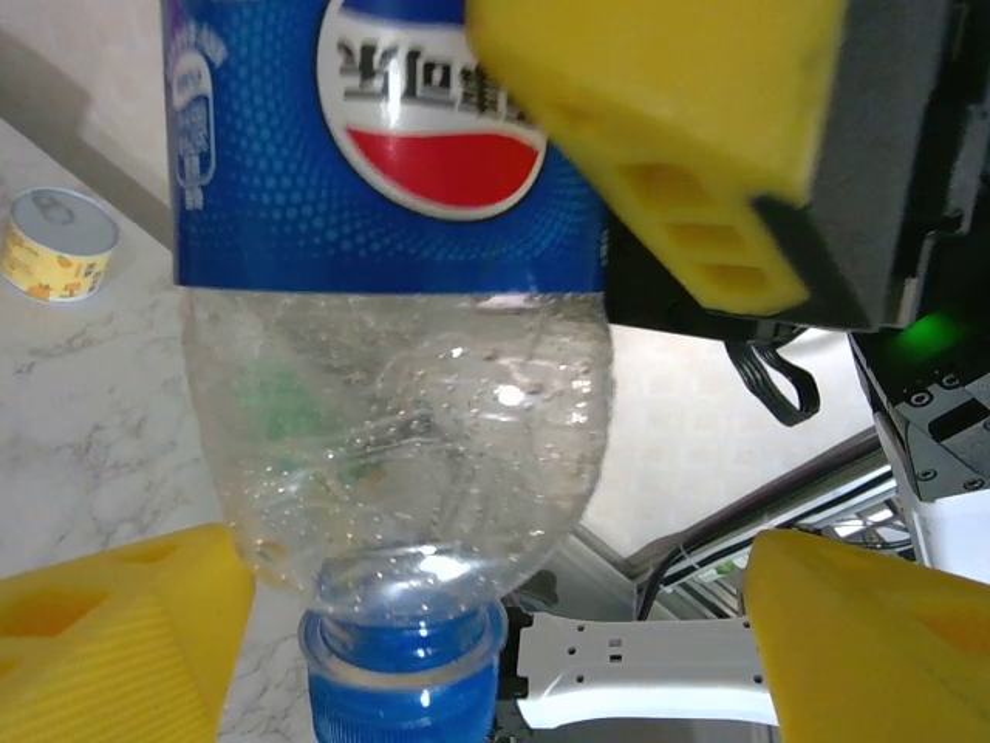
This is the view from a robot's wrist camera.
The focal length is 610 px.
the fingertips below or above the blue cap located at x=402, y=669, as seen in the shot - above
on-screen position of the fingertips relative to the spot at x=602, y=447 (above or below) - below
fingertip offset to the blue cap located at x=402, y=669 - left: 1.3 cm / down: 0.4 cm / back: 1.6 cm
